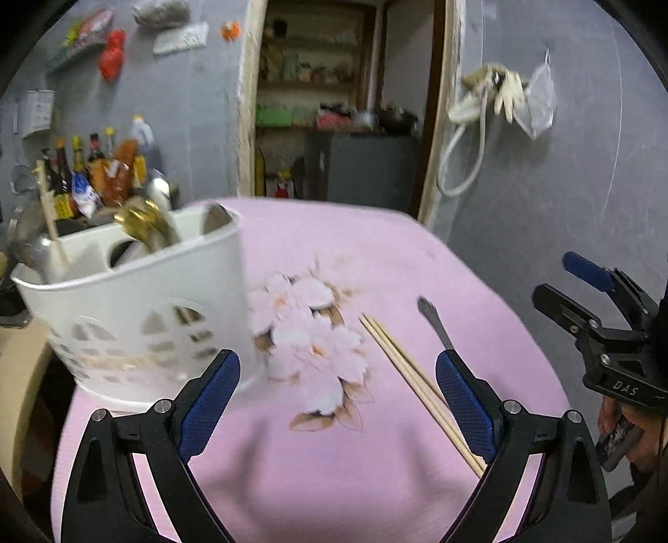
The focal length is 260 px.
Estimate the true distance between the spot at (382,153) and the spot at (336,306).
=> approx. 112.5 cm
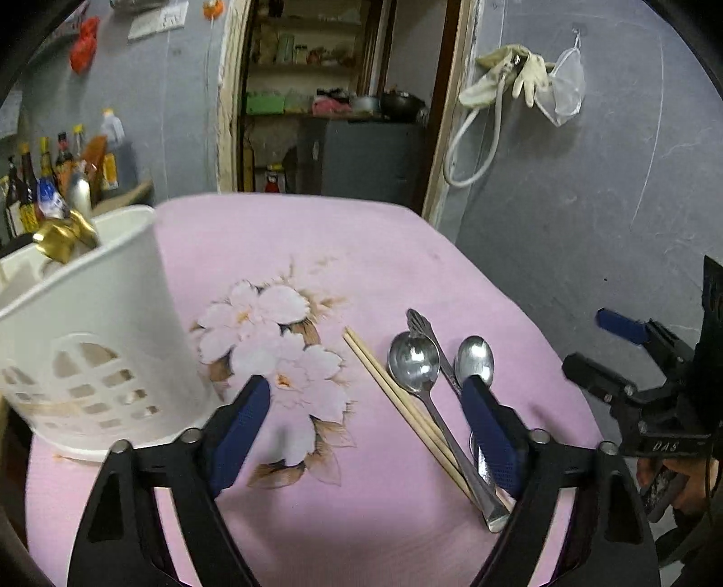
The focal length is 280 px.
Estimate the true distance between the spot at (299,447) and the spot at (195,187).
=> approx. 77.9 cm
